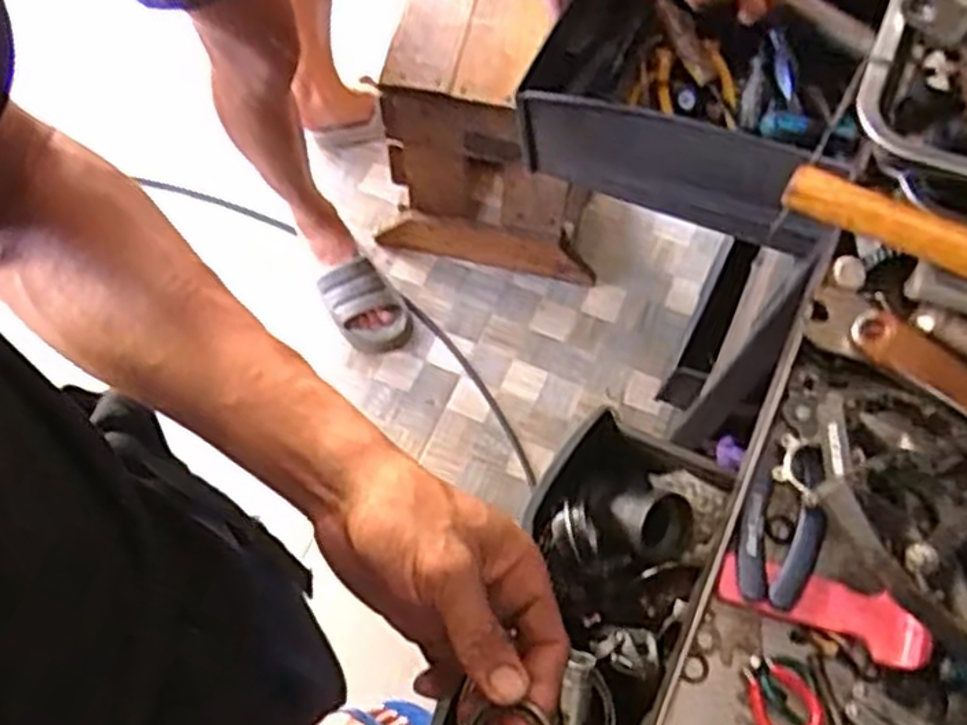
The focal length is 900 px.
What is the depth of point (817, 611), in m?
0.522
